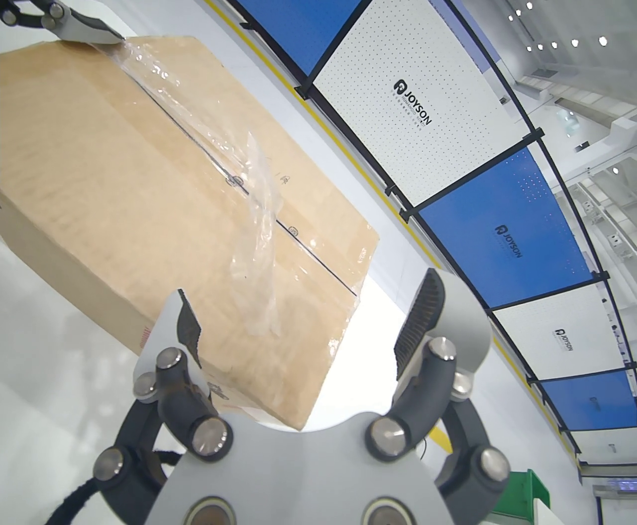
is the camera less than 0.53 m away from the spot at (x=291, y=185)
yes
What's the camera-distance offset of the spot at (x=64, y=353) beyond the spot at (x=75, y=83) in m? Answer in a sentence.
Along the optical axis, the spot at (x=64, y=353) lies beyond the spot at (x=75, y=83) by 0.062 m.
the crinkled tape seen at (x=252, y=200) or the spot at (x=500, y=337) nearer to camera
Answer in a sentence.
Measured from the camera, the closer of the crinkled tape seen at (x=252, y=200) and the spot at (x=500, y=337) is the crinkled tape seen at (x=252, y=200).
